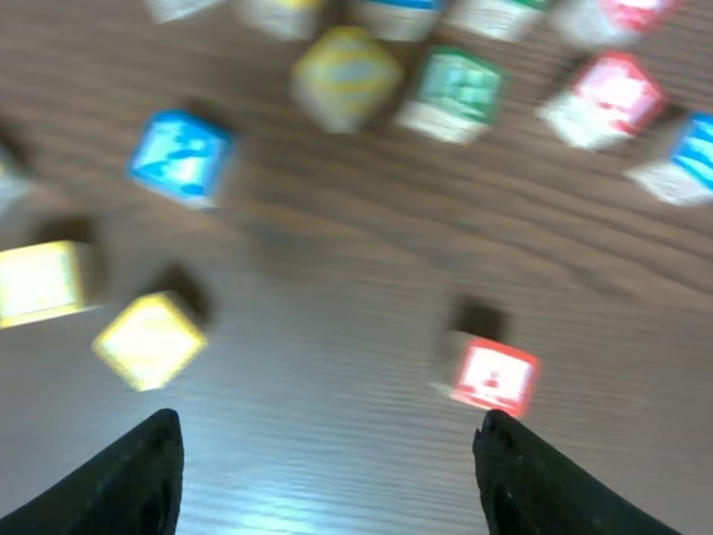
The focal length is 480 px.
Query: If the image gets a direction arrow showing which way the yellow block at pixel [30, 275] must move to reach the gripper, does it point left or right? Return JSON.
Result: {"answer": "right"}
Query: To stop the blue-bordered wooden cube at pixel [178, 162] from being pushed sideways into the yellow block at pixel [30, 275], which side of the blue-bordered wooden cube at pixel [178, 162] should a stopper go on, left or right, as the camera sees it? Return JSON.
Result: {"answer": "left"}
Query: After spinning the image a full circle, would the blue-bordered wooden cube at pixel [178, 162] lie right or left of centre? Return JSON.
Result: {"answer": "left"}
